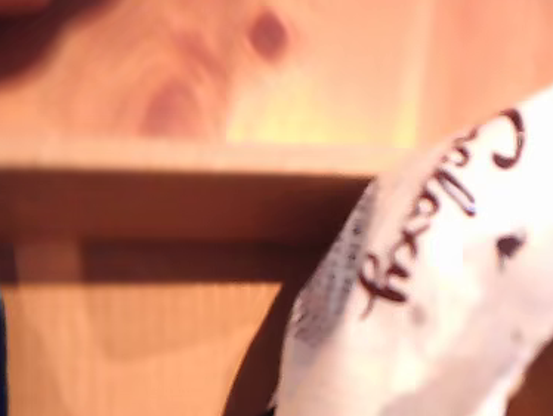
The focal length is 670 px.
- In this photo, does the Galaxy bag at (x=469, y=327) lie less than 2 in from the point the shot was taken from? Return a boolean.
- False
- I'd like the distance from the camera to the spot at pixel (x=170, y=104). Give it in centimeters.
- Approx. 18 cm
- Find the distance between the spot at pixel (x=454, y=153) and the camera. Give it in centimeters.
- Approx. 9 cm
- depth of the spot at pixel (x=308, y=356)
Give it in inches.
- Approx. 4 in
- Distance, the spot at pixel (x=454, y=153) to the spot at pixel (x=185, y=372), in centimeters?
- Approx. 10 cm
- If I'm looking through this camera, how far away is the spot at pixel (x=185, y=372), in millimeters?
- Approx. 165 mm
